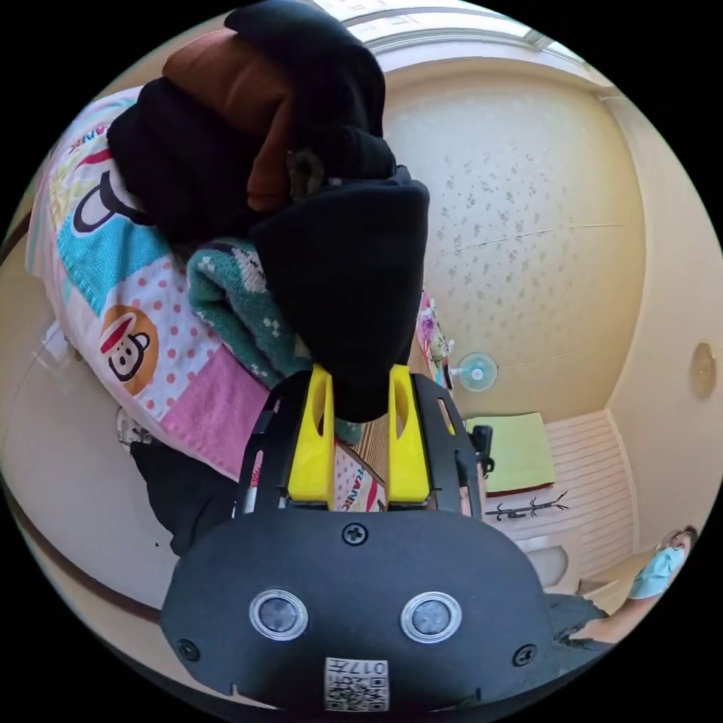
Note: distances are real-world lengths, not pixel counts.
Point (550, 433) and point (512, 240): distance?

2.68 m.

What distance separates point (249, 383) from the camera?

0.23 m.

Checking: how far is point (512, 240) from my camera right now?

1.29 m.

